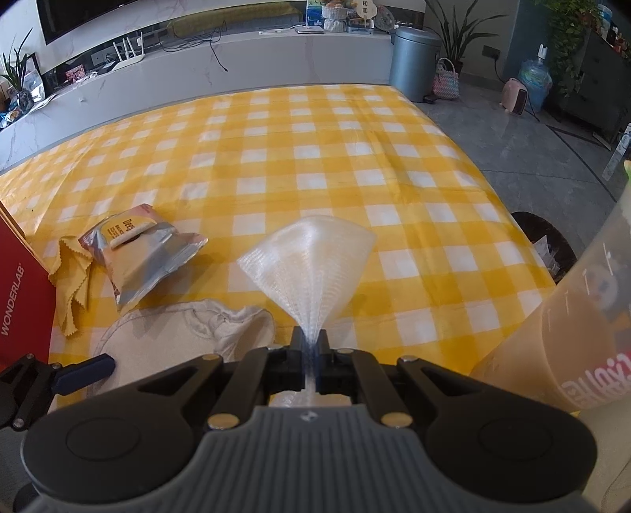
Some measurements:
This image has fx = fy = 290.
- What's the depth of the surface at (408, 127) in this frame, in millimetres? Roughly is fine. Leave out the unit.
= 361
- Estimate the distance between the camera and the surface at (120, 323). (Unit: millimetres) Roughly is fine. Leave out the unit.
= 198
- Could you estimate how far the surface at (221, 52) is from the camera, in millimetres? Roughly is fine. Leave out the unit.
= 1157
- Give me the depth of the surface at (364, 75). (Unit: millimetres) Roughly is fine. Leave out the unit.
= 1376
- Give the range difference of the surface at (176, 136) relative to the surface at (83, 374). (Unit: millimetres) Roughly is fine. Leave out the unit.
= 204
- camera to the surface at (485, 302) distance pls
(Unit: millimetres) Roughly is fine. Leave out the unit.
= 211
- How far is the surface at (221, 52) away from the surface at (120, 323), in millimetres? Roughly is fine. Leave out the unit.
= 1516
